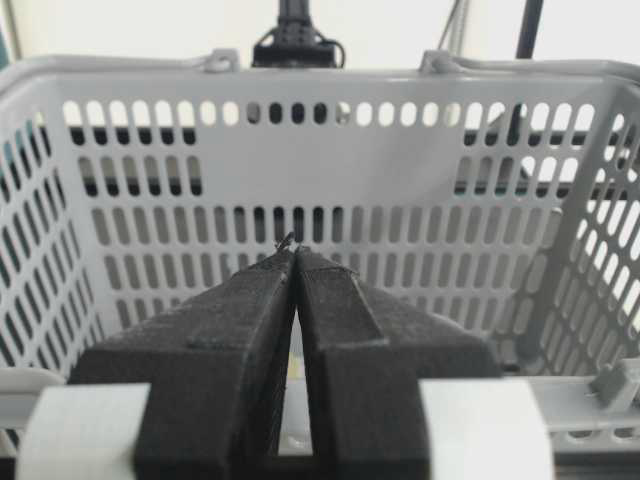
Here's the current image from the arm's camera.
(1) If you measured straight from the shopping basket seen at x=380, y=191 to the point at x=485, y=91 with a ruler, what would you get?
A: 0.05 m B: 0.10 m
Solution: B
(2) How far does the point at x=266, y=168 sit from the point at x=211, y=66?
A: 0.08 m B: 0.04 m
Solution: A
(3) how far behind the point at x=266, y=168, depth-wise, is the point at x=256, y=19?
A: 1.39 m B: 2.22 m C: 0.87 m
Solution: C
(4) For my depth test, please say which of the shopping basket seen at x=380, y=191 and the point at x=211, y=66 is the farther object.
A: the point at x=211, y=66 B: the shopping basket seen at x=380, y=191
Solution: B
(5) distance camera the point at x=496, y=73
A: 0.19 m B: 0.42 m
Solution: B
